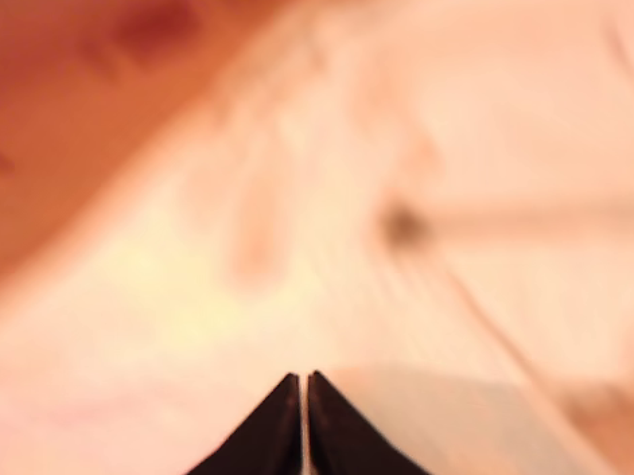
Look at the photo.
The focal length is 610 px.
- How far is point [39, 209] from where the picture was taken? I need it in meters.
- 0.228 m
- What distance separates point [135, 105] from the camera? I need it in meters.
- 0.251 m
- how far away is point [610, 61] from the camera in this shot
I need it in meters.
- 0.227 m
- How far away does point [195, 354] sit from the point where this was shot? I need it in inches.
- 7.3 in
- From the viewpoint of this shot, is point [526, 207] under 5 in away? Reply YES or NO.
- NO
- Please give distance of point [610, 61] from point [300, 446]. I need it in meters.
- 0.186 m
